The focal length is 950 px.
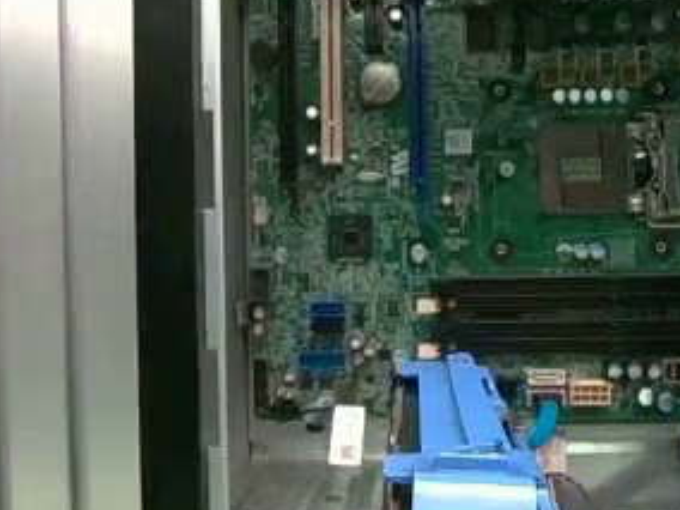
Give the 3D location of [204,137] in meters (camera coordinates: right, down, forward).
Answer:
(-0.043, -0.038, 0.305)

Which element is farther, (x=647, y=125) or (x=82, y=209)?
(x=82, y=209)

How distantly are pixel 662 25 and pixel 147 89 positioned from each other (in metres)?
0.25

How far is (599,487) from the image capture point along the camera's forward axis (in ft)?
1.49

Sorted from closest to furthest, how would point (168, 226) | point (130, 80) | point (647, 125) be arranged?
point (168, 226) < point (647, 125) < point (130, 80)

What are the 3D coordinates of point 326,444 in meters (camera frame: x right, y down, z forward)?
(-0.006, 0.090, 0.454)

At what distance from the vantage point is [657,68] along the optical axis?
1.426 feet

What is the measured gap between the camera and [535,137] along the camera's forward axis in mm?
442

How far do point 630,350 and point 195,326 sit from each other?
226 millimetres

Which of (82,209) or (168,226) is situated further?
(82,209)

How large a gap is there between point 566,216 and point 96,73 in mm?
244

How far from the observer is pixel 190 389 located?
30.3 centimetres

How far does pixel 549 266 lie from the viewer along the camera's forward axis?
17.45 inches

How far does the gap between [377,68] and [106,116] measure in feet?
0.47

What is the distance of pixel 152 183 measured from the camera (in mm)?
302

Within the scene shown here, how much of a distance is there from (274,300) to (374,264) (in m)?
0.05

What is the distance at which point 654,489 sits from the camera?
452 millimetres

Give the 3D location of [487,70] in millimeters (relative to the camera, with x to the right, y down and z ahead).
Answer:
(70, -88, 444)

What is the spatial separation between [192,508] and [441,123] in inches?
8.79

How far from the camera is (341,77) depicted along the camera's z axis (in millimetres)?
439

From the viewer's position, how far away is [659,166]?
0.43 meters

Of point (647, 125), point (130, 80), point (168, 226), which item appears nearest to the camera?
point (168, 226)

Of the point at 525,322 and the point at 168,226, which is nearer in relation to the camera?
the point at 168,226
